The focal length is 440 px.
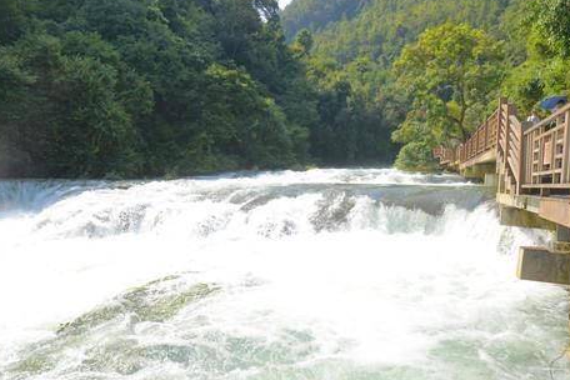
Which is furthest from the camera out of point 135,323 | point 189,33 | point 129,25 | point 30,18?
point 189,33

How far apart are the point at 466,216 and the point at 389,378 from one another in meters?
6.17

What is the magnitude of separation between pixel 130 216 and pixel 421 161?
20088mm

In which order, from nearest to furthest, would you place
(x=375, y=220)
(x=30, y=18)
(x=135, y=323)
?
(x=135, y=323)
(x=375, y=220)
(x=30, y=18)

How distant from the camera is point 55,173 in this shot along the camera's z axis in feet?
67.9

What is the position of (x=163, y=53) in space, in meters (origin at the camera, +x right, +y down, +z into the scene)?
(-7.37, -8.25, 27.23)

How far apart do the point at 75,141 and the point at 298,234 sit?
14513 mm

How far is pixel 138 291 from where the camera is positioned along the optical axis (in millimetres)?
7000

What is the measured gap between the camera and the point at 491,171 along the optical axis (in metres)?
13.2

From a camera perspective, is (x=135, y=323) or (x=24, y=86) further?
(x=24, y=86)

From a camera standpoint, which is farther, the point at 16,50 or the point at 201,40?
the point at 201,40

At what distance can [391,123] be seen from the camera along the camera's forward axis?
4910 centimetres

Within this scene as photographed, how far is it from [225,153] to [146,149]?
6167mm

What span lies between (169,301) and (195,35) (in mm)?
31241

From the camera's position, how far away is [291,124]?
3807 centimetres

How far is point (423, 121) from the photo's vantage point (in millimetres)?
28883

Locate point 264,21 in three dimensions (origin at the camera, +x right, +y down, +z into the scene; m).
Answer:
(-2.18, -17.72, 47.87)

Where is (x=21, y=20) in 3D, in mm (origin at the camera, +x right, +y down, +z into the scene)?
(-12890, -8275, 22085)

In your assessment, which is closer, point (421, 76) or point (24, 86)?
point (24, 86)

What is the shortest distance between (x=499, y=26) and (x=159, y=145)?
50.0 m

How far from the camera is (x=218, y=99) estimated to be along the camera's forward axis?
93.1 feet

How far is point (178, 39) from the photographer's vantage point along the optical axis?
29.1 meters

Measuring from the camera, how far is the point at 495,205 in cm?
945
